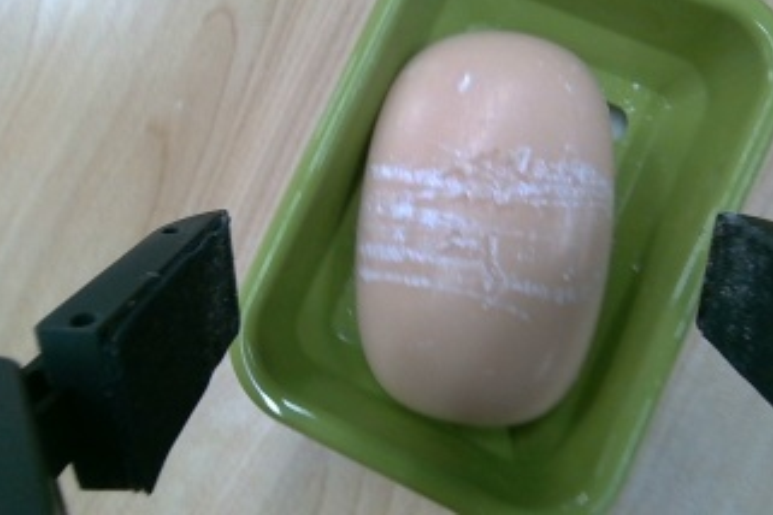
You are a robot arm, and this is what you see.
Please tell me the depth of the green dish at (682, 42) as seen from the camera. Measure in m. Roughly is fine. 0.13 meters.
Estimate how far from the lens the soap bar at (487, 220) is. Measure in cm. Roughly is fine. 11 centimeters.
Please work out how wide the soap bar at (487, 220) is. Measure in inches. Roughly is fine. 2 inches.
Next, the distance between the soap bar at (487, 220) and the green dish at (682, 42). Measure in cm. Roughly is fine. 7 centimeters.
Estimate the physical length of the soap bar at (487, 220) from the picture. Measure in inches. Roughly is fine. 4 inches.
